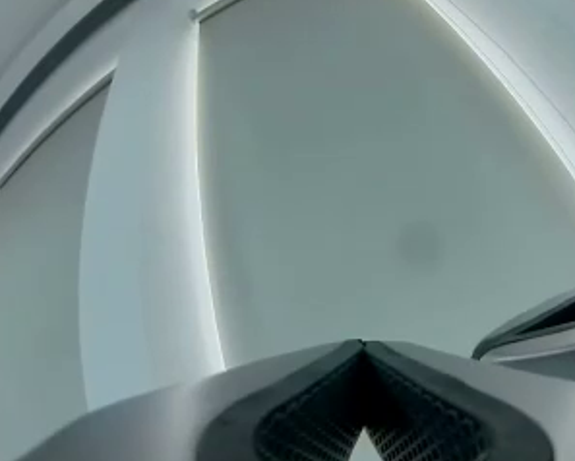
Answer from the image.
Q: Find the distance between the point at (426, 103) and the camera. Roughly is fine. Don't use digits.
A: Twenty-one inches.
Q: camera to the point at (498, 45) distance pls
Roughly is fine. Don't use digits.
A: Seventeen inches.
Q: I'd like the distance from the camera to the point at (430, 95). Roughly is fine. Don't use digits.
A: Twenty-one inches.
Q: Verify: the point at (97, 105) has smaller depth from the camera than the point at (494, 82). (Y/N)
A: N.
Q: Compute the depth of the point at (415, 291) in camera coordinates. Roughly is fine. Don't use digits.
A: Seventeen inches.
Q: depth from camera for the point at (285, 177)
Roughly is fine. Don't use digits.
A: Twenty-five inches.
